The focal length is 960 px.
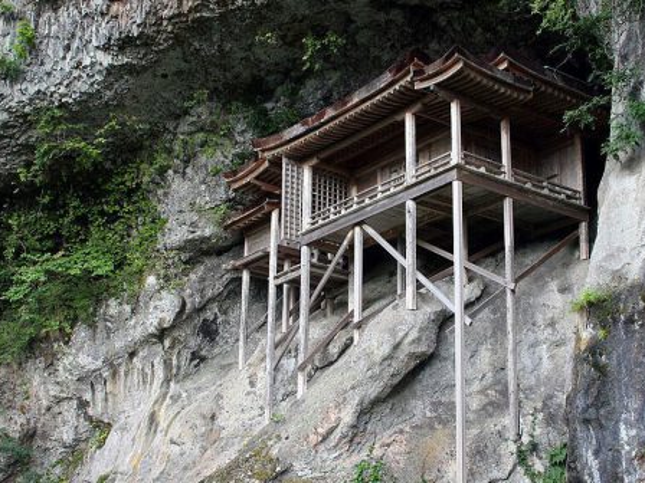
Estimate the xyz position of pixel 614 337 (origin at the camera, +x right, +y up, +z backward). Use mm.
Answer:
(4001, -1315, -13062)

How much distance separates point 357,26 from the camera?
869 inches

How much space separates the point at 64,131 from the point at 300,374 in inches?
390

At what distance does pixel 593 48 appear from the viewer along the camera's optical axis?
56.7 feet

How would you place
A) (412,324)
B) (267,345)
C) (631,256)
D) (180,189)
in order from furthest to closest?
(180,189), (267,345), (412,324), (631,256)

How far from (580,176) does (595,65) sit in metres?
2.07

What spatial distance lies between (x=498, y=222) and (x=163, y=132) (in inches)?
400

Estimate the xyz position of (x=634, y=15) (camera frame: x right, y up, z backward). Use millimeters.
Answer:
(4989, 3631, -15222)

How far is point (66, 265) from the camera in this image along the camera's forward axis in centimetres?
2505

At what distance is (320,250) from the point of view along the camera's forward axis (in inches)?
823

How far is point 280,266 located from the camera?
22.9m

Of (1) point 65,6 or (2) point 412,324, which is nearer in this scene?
(2) point 412,324

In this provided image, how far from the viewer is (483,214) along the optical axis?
18.2 metres

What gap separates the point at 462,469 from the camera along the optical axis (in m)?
14.4

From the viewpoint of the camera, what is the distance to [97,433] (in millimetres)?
23739

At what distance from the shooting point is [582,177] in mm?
18016

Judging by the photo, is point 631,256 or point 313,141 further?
point 313,141

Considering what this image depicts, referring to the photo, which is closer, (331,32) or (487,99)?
(487,99)

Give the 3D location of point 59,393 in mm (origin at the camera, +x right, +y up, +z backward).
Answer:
(-6633, -3838, -24563)

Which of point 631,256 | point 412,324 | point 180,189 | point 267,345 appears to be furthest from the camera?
point 180,189

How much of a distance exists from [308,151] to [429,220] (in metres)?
3.16

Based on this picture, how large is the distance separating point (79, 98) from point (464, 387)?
44.9ft

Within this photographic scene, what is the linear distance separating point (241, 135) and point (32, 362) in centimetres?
811
